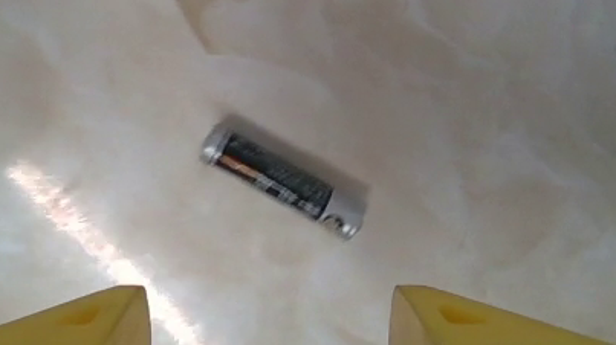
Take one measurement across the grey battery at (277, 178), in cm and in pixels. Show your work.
True size: about 4.5 cm
Endpoints: (205, 138), (361, 224)
Size in pixels = sqrt((361 - 205)^2 + (224 - 138)^2) = 178 px
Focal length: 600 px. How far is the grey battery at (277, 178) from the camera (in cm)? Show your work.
Depth = focal length * true size / size in pixels = 600 * 4.5 / 178 = 15.2 cm
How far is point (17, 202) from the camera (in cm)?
15.7
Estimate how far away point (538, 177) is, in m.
0.151
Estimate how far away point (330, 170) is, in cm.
15.3
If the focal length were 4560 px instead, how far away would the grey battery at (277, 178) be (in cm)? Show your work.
Depth = focal length * true size / size in pixels = 4560 * 4.5 / 178 = 115.3 cm
